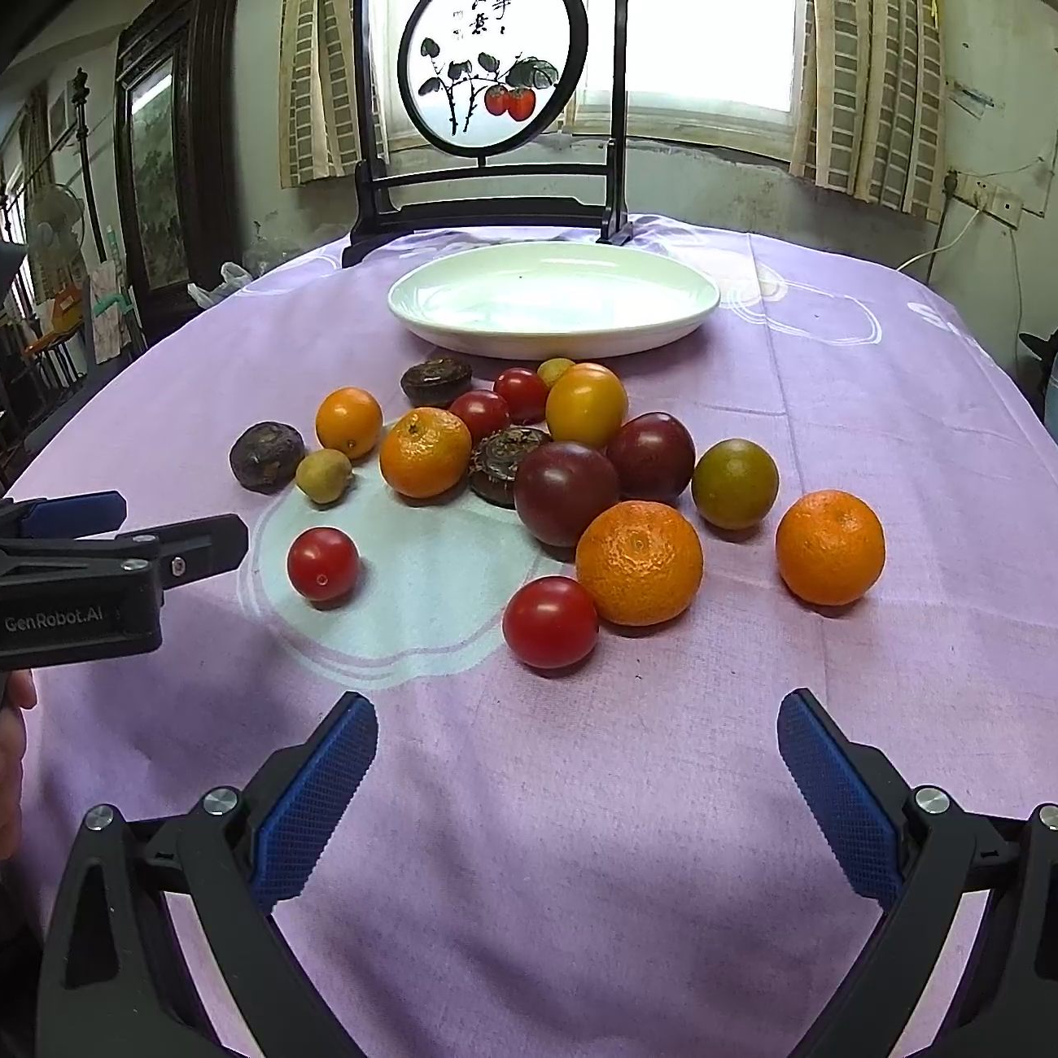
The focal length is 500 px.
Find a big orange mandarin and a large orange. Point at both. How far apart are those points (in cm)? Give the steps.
Big orange mandarin: at (424, 453), depth ≈ 20.5 cm
Large orange: at (637, 556), depth ≈ 16.2 cm
Difference across the image ≈ 9.6 cm
Depth difference = 20.5 - 16.2 = 4.3 cm
Straight-line distance = √(difference across the image² + depth difference²) = √(9.6² + 4.3²) = 10.5 cm
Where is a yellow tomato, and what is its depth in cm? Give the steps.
Pixel: (587, 398)
Edge pixels: (549, 396), (625, 413)
Span in the image = √((625 - 549)² + (413 - 396)²) = 78 px
Actual span ≈ 3.5 cm
Depth = focal length · actual span / span in the image = 500 · 3.5 / 78 = 22.4 cm
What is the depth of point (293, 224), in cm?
113.5
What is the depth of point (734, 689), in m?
0.160
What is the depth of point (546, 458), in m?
0.190
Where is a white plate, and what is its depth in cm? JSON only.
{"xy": [510, 299], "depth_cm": 38.7}
